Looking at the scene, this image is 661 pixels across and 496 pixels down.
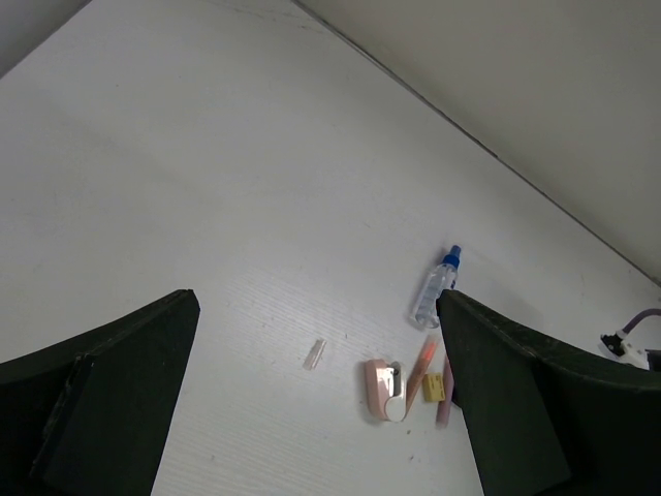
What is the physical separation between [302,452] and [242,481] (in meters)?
0.062

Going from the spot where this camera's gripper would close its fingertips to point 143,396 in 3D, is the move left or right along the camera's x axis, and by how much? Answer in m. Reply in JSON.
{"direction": "left", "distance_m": 0.045}

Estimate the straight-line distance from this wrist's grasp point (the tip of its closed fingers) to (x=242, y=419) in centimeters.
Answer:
27.9

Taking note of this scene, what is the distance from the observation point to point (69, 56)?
40.7 cm

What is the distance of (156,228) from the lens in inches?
15.53

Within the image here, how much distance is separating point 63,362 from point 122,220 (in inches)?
13.34

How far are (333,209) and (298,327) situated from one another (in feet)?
0.507

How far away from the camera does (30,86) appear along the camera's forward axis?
381 mm

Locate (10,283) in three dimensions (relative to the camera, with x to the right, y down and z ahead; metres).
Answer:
(-0.264, 0.024, 0.327)

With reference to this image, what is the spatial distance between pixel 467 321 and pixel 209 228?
0.346m

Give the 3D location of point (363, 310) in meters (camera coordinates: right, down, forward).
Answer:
(0.035, 0.067, 0.478)

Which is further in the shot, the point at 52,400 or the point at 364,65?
the point at 364,65

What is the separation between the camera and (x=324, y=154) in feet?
1.716

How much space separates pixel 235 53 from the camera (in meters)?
0.509

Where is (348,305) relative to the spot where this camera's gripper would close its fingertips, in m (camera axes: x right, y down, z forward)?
(0.023, 0.043, 0.321)

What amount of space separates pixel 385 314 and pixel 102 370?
421 mm

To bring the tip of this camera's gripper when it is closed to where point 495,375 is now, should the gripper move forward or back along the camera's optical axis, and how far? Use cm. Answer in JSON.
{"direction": "back", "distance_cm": 4.9}

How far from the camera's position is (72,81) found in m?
0.401

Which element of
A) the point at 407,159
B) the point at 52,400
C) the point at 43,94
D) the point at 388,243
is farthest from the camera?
the point at 407,159

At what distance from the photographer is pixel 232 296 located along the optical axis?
410mm

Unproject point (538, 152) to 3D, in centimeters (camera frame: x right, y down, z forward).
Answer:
(35.6, -17.6, 69.6)

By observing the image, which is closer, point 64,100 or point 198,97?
point 64,100

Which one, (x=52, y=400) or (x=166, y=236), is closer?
(x=52, y=400)

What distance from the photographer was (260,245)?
441mm

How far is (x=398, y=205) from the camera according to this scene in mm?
556

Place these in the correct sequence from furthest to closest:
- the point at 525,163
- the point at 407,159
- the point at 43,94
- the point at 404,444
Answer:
the point at 525,163, the point at 407,159, the point at 404,444, the point at 43,94

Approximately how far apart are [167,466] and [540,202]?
2.304 ft
